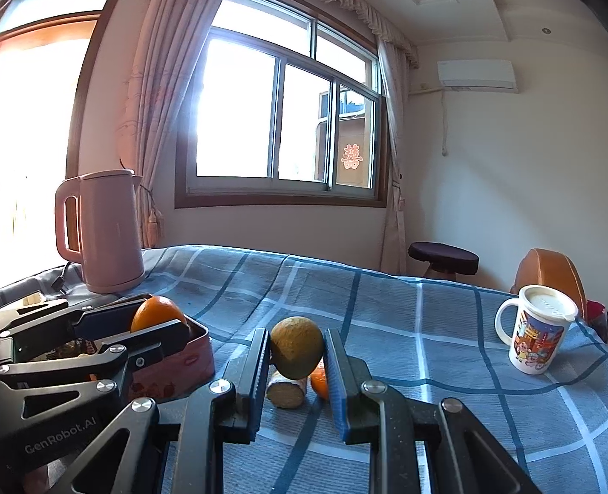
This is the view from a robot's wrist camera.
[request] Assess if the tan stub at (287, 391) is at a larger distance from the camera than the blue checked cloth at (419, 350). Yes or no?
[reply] No
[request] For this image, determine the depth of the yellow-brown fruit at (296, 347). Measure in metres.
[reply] Approximately 0.103 metres
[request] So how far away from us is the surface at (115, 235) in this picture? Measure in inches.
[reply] Approximately 15.3 inches
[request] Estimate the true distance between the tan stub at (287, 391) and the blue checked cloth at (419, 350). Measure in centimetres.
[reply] Approximately 18.6 centimetres
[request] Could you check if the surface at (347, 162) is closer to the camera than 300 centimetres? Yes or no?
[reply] Yes
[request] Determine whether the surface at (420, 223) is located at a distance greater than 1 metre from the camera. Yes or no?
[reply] Yes
